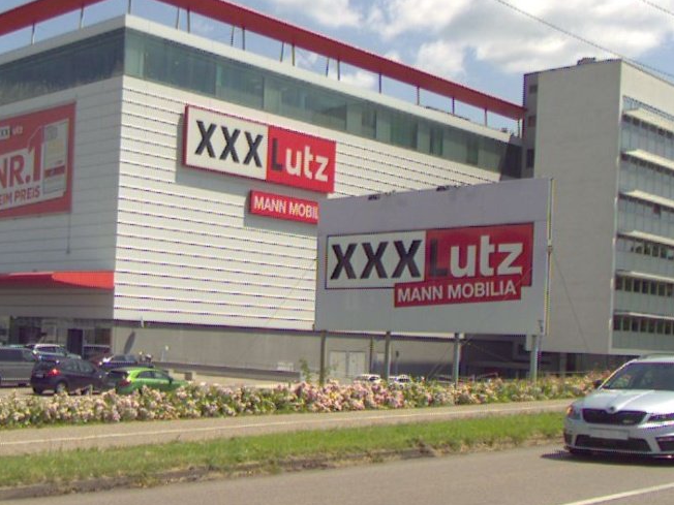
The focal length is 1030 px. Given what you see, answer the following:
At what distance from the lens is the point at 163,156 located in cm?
7626

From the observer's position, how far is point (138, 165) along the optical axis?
244ft

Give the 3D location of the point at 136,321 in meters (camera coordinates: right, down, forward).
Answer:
(-14.51, 4.75, 73.87)

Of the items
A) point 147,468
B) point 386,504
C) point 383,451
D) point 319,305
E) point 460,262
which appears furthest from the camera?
point 319,305

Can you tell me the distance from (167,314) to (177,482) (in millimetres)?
66354

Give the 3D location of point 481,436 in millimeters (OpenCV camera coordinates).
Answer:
(2111, 2675, 16070)

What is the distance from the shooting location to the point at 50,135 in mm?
77941

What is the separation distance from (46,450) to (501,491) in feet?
16.2

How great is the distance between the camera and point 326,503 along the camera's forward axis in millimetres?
9673

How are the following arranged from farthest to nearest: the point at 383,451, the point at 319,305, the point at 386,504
the point at 319,305 > the point at 383,451 > the point at 386,504

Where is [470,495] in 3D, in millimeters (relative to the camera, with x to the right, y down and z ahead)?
(1299, 2330, 10578)

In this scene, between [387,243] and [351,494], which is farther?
[387,243]

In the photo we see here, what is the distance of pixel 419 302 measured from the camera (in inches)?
1270

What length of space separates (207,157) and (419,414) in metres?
61.3

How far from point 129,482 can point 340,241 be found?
24047mm

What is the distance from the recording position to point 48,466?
33.4ft

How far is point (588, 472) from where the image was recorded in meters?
12.8

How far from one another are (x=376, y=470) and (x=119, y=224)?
62429 millimetres

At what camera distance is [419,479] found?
457 inches

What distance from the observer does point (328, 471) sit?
1221cm

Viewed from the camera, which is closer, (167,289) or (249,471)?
(249,471)

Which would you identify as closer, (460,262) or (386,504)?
(386,504)

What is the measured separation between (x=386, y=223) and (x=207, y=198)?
48.0 metres
